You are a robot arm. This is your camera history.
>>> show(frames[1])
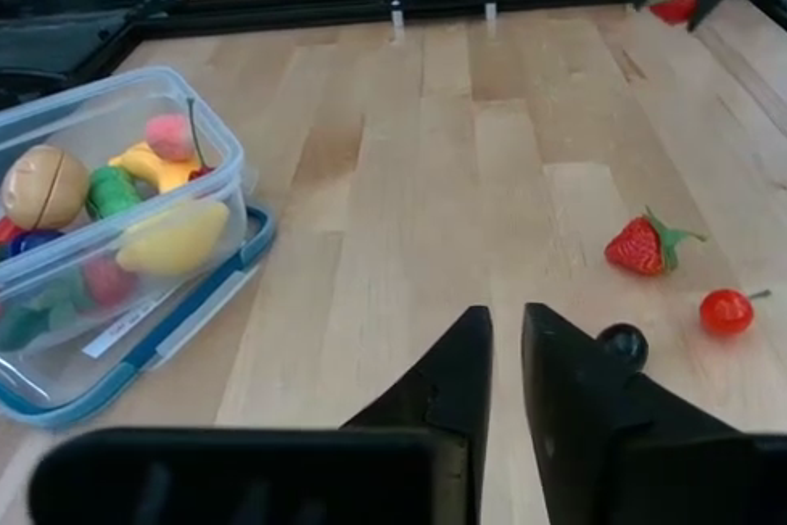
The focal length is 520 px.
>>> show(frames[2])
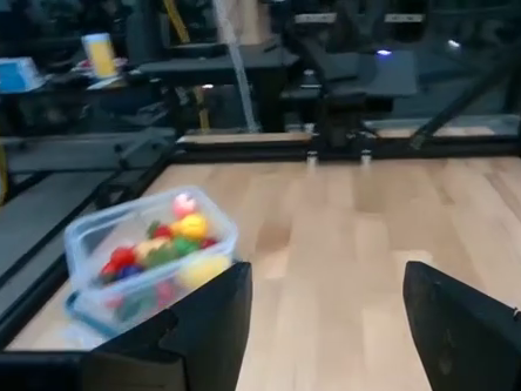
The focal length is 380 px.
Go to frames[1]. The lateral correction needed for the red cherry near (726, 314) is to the right.
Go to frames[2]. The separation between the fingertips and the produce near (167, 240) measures 0.376 m.
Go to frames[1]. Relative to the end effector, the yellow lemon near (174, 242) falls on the left.
